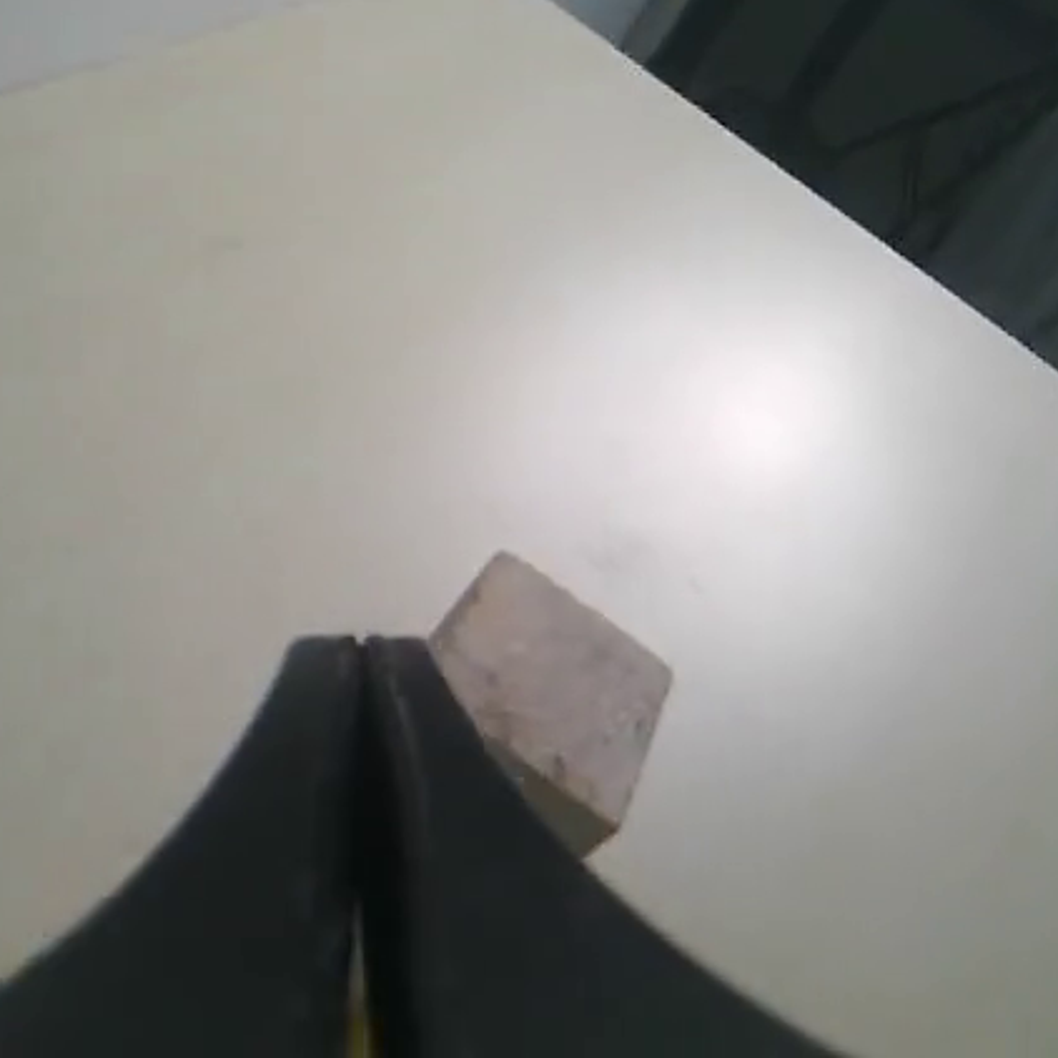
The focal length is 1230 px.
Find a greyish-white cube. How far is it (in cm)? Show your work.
Position in the image: (560, 693)
Edge pixels: (446, 620), (639, 772)
Size in the image = √((639 - 446)² + (772 - 620)²) = 246 px
Real size ≈ 4.0 cm
Distance = focal length · real size / size in the image = 1230 · 4.0 / 246 = 20.0 cm
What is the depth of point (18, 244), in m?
0.563
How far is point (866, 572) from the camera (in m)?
0.640
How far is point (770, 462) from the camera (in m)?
0.672
